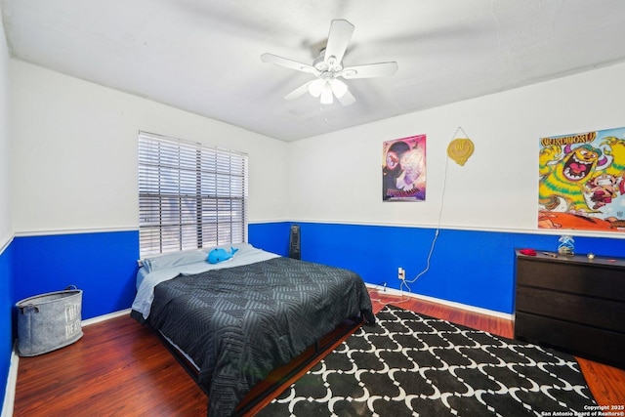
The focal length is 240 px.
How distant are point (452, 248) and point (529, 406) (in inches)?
67.3

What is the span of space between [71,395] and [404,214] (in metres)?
3.62

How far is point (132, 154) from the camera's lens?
277cm

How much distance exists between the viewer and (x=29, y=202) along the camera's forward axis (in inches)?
85.8

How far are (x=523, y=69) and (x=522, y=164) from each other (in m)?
0.94

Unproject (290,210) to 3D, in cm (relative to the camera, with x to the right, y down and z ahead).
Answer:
(-45, 4, 477)

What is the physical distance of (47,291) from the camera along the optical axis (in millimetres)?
2264

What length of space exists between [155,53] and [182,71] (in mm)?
276

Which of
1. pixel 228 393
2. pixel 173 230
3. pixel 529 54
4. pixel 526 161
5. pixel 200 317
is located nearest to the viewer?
pixel 228 393

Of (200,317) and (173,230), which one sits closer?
(200,317)

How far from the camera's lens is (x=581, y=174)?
2287 mm

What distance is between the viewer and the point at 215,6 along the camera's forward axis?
1528 millimetres

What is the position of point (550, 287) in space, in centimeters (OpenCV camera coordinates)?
(210, 70, 208)

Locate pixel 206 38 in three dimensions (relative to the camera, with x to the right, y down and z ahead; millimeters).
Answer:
(-817, -1310, 1816)

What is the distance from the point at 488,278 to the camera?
9.00ft

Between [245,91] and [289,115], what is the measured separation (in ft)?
2.67

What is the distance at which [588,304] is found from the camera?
194 cm

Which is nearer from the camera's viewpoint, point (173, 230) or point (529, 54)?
point (529, 54)

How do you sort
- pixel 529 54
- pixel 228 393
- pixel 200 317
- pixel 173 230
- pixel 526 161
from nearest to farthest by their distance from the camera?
pixel 228 393 → pixel 200 317 → pixel 529 54 → pixel 526 161 → pixel 173 230

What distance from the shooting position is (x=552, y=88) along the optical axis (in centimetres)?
240

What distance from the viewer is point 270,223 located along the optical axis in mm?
4379

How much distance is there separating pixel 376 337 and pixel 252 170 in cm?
312
